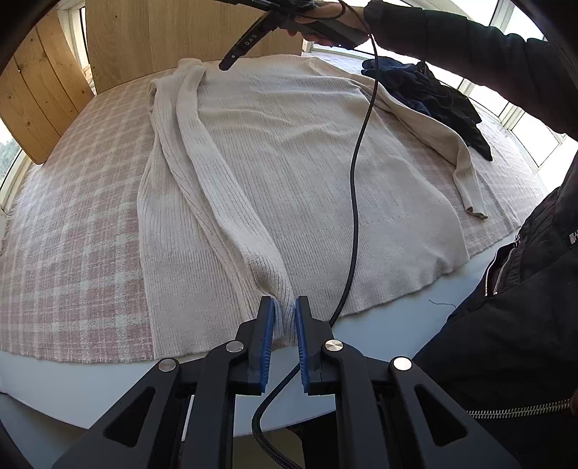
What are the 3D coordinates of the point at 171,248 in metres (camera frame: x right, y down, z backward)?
(-0.089, 0.004, -0.157)

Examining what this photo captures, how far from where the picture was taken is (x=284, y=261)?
0.169 meters

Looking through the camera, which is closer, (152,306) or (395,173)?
(152,306)

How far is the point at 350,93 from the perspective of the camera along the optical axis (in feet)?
0.932

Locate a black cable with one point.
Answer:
(353, 180)

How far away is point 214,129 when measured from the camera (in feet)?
0.728

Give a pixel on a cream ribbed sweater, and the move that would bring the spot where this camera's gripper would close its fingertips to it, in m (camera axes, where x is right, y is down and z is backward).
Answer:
[307, 173], offset (0.022, -0.103, -0.079)

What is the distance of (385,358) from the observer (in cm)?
14.3

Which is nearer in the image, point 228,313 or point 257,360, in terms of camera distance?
point 257,360

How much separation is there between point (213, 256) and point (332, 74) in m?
0.396

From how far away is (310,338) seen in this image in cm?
8.3

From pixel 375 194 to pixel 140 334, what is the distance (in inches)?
9.65

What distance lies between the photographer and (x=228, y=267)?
0.155m

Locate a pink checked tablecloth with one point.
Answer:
(72, 216)

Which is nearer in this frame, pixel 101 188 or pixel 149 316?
pixel 149 316

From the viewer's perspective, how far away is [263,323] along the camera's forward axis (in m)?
0.092

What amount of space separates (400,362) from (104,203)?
269mm

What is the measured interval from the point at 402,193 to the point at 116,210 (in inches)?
11.82

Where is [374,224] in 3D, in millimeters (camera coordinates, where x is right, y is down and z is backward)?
(83, -17, -193)

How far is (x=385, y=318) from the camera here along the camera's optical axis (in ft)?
0.520
